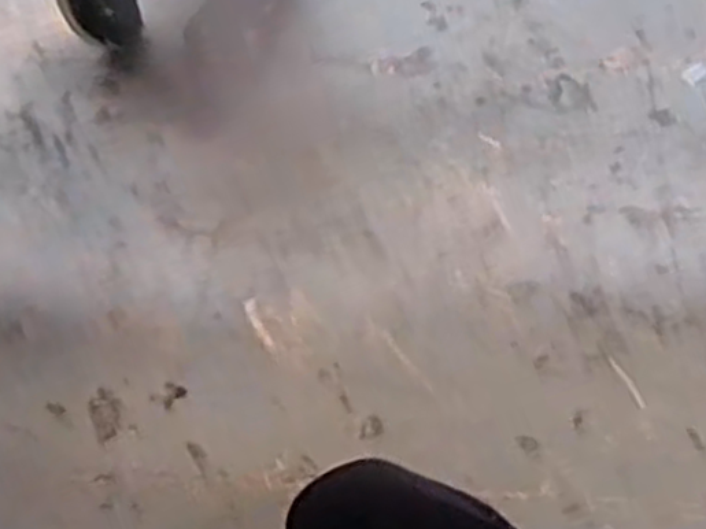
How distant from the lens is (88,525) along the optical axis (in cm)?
102.7

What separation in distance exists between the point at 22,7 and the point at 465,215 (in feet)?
2.189

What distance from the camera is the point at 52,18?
136.2cm

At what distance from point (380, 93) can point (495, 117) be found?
0.486 ft

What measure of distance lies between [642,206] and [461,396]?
31.7cm

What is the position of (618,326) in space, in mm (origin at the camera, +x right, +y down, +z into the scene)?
(296, 69, 1080)

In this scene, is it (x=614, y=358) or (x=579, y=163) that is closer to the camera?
(x=614, y=358)

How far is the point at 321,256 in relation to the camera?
45.60 inches

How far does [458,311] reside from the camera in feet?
3.638

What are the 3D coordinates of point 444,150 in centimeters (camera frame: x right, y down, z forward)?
(11.6, -13.8, 122.0)

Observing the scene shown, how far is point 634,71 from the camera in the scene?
125.2cm

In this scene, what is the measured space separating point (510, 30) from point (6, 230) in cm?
67.4

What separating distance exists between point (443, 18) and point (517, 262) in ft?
1.256

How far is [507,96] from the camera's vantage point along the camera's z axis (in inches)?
49.24

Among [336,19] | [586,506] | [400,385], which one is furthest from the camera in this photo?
[336,19]

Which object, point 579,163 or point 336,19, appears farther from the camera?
point 336,19

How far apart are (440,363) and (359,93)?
14.97 inches

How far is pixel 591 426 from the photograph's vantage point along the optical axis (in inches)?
40.32

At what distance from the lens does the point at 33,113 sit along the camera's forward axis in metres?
1.298

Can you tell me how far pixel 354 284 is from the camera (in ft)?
3.734

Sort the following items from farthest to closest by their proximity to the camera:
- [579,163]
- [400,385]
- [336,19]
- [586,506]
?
[336,19]
[579,163]
[400,385]
[586,506]

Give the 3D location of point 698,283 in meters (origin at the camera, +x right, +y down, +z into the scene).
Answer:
(0.391, 0.021, 1.099)
